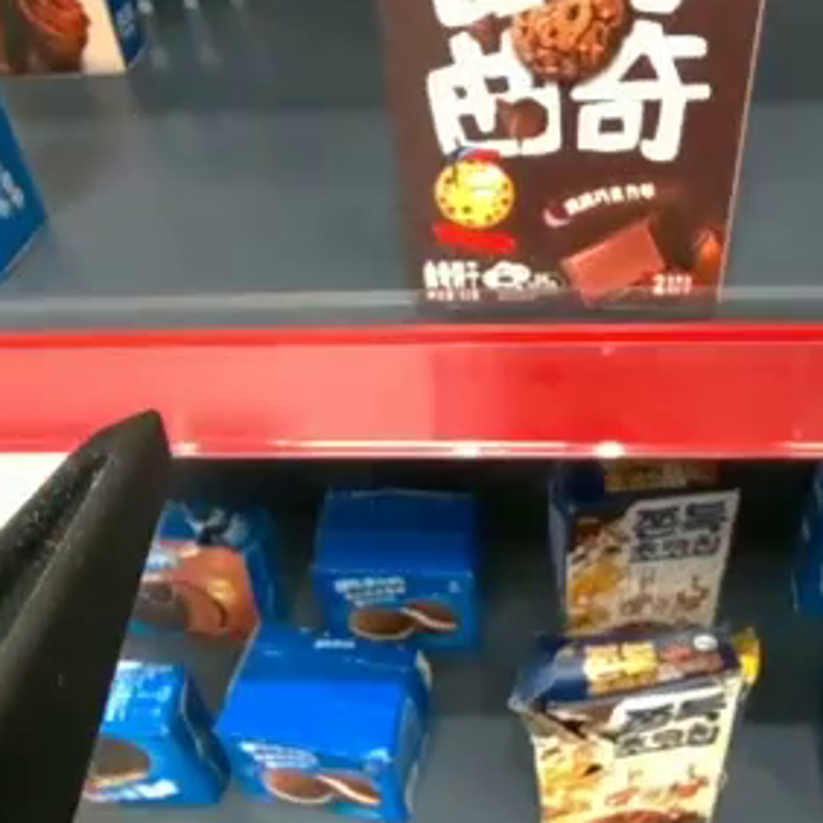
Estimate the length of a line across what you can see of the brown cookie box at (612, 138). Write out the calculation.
True span ~ 8.7 cm
Opposite edges: (398, 138), (742, 138)
Span in the image = 742 - 398 = 344 px
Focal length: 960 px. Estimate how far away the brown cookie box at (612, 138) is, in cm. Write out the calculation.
Depth = focal length * true span / span in the image = 960 * 8.7 / 344 = 24.3 cm
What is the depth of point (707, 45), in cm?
22.4
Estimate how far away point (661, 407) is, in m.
0.28
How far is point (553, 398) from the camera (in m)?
0.28
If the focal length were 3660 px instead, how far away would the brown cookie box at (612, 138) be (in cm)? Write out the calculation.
Depth = focal length * true span / span in the image = 3660 * 8.7 / 344 = 92.6 cm
